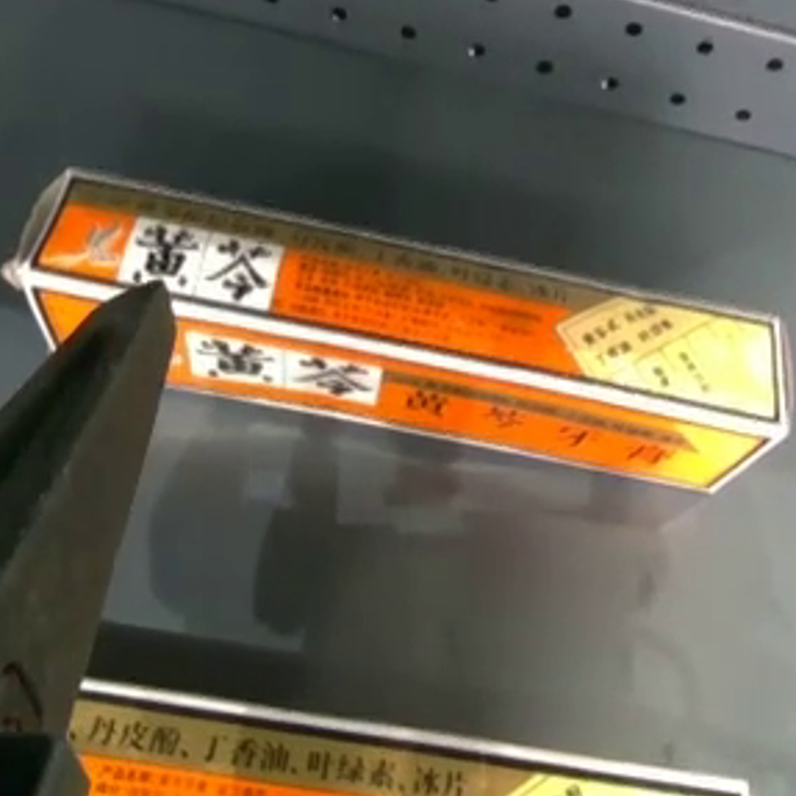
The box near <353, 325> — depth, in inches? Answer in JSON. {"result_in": 8.7}
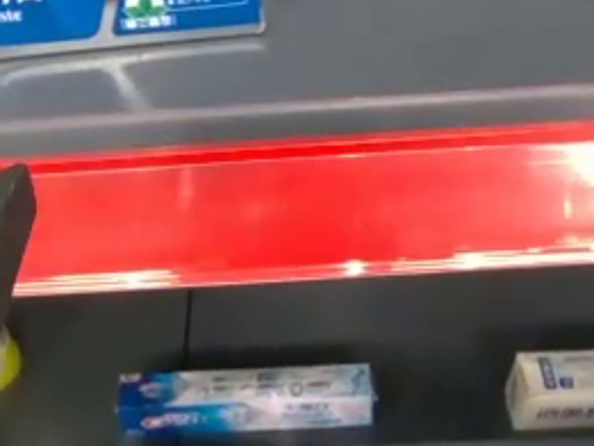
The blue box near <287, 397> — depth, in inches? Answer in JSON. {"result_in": 23.7}
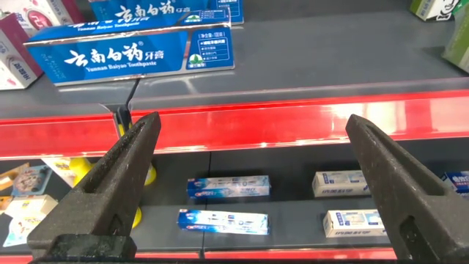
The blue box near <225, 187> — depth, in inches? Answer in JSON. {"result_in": 23.7}
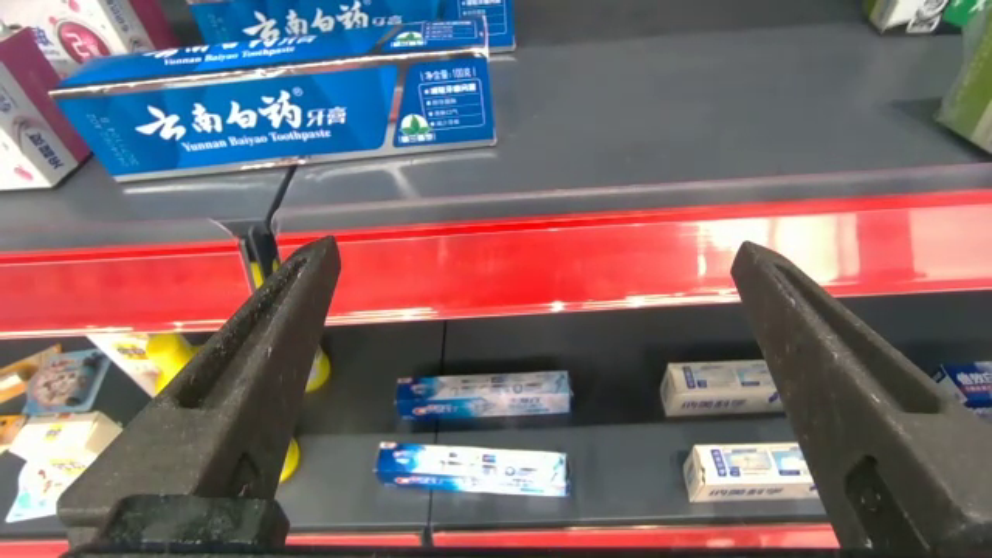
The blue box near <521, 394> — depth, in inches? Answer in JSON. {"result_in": 23.6}
